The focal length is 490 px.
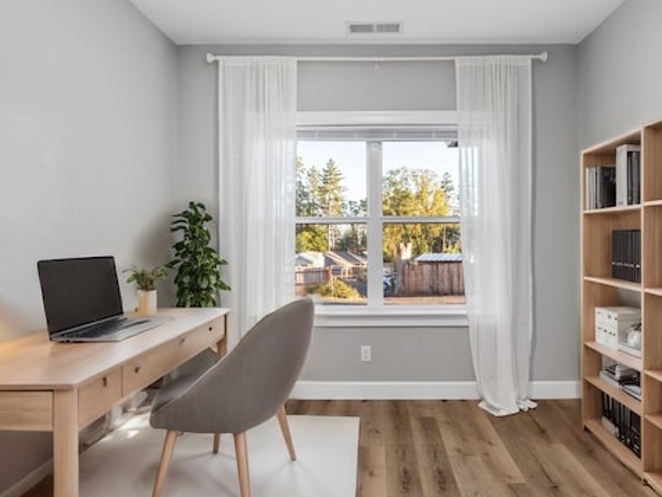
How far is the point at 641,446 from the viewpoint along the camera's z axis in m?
2.23

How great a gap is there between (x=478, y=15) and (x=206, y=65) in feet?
6.36

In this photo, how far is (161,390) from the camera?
2.31 m

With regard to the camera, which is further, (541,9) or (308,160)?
(308,160)

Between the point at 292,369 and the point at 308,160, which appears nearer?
the point at 292,369

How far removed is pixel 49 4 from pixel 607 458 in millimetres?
3527

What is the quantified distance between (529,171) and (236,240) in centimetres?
213

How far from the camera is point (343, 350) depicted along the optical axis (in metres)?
3.58

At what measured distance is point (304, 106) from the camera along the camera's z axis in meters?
3.54

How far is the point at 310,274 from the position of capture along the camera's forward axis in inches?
148

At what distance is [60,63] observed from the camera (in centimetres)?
242

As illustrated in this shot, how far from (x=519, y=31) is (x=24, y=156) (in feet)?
9.72

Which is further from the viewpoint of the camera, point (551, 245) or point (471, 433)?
point (551, 245)

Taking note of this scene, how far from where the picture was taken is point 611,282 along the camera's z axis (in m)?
2.52

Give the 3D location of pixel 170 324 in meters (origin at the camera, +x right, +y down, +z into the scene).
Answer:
(-0.79, 0.37, 2.53)

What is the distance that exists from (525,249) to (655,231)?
3.96 feet

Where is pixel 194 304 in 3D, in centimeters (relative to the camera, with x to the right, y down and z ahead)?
(-89, 37, 332)

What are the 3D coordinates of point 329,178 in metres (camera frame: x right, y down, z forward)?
(0.00, -0.53, 3.70)

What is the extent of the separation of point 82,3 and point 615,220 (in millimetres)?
3163

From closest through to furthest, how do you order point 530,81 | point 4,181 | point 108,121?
point 4,181 → point 108,121 → point 530,81

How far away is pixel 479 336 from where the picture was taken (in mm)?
3371

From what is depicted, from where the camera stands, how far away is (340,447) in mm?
2693

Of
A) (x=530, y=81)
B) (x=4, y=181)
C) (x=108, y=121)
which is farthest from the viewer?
(x=530, y=81)
